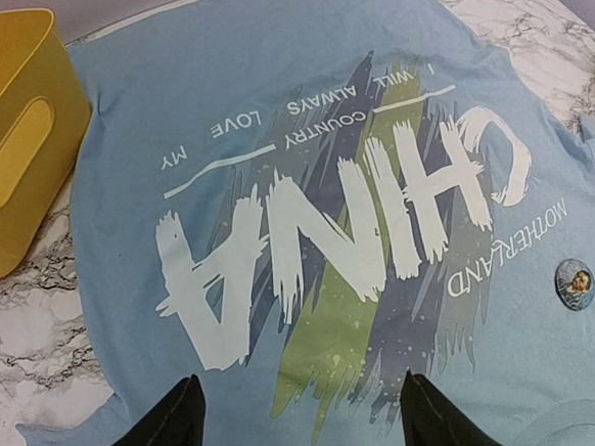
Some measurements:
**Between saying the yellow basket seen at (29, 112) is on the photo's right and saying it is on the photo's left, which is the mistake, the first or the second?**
the first

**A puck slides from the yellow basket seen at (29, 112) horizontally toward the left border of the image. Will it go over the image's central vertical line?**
no

